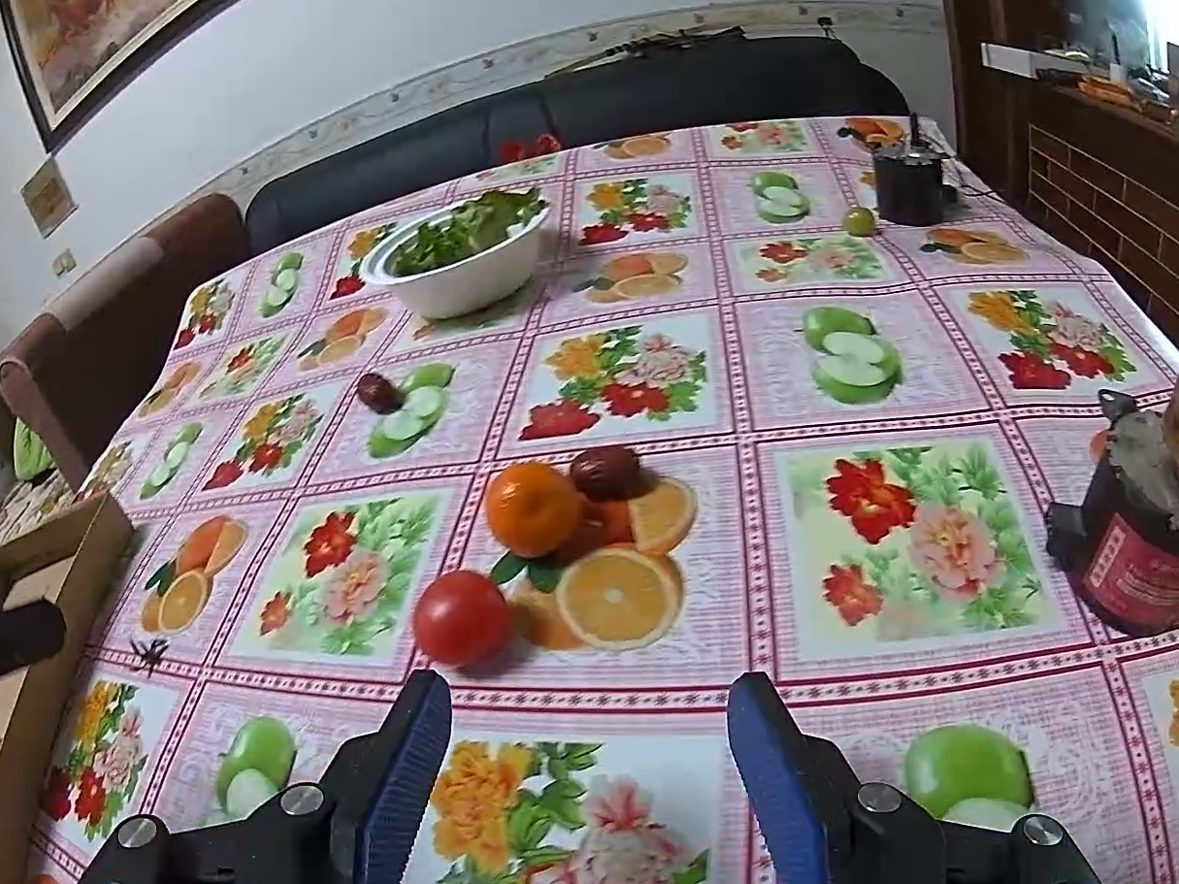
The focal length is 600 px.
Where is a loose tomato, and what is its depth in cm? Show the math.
Position in the image: (464, 620)
Edges: (426, 658), (499, 585)
Size in the image = sqrt((499 - 426)^2 + (658 - 585)^2) = 103 px
Real size ≈ 3.6 cm
Distance = focal length * real size / size in the image = 600 * 3.6 / 103 = 21.0 cm
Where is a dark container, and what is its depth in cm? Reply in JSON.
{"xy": [910, 186], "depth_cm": 34.4}
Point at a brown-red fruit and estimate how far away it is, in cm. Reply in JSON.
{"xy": [606, 473], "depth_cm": 24.2}
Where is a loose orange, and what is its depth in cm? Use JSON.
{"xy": [532, 508], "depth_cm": 21.8}
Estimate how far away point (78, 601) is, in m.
0.273
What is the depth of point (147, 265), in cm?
120.8
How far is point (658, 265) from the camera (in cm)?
39.7
